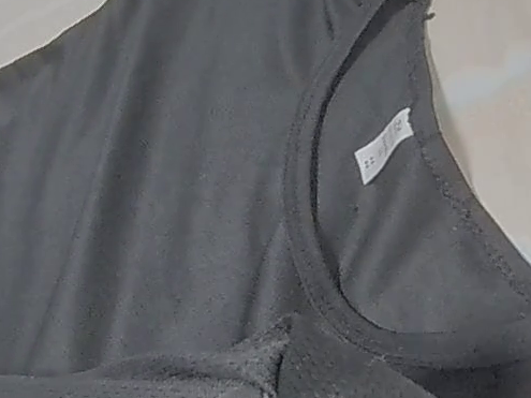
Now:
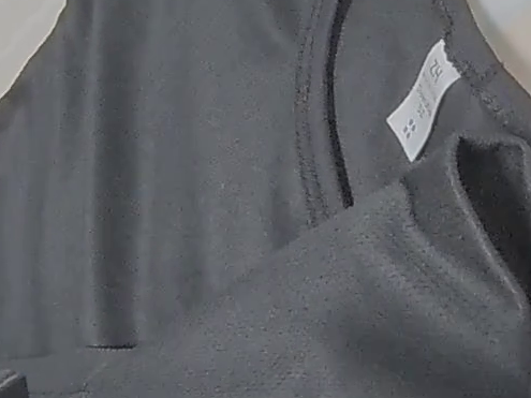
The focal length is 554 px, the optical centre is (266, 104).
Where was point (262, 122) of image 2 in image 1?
[264, 131]
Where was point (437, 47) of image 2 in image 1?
[403, 112]
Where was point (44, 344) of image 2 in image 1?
[28, 263]
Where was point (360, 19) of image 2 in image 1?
[356, 78]
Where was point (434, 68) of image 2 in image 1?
[398, 125]
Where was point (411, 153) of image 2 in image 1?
[366, 179]
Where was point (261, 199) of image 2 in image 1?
[249, 184]
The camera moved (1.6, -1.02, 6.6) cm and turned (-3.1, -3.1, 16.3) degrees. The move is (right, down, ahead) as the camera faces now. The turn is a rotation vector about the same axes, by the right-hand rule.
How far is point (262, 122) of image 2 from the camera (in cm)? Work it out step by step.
Match in image 1: (264, 131)
Lens distortion: small
Without the rotation = (264, 131) rotated by (3.1, 3.1, -16.3) degrees = (297, 97)
Parallax in x = 297 - 262 = 35 px
Pixels from centre = 297 - 266 = 31 px
Depth = (focal length * move right - pixels from centre * move ahead) / parallax = (554 * 1.6 - 31 * 6.6) / 35 = (886.4 - 204.6) / 35 = 681.8 / 35 = 19.5 cm
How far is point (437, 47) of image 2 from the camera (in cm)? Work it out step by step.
Match in image 1: (403, 112)
Lens distortion: small
Without the rotation = (403, 112) rotated by (3.1, 3.1, -16.3) degrees = (428, 39)
Parallax in x = 428 - 437 = -9 px, too small to triangulate
Depth by eye ~ 16.0 cm
